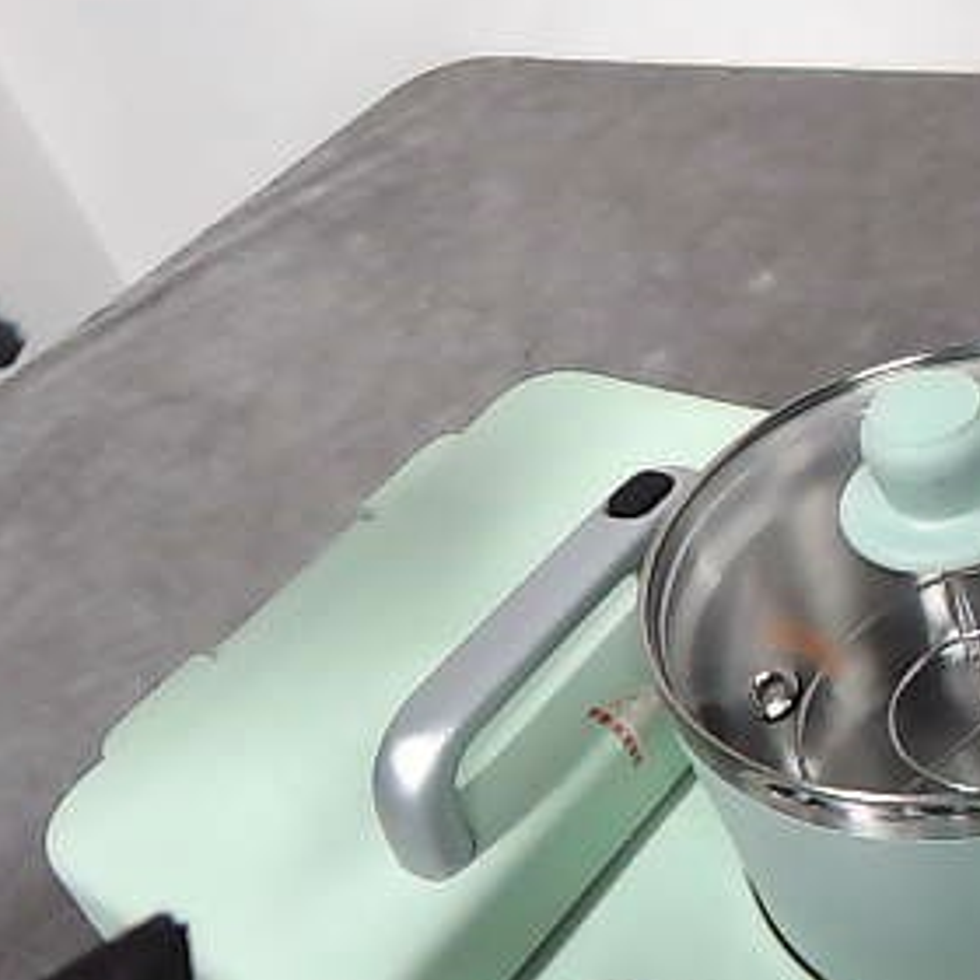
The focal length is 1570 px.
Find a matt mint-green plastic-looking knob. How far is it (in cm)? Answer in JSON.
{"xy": [953, 484], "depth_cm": 33.6}
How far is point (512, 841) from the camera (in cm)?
42.0
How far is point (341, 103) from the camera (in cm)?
125.0
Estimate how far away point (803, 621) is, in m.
0.38
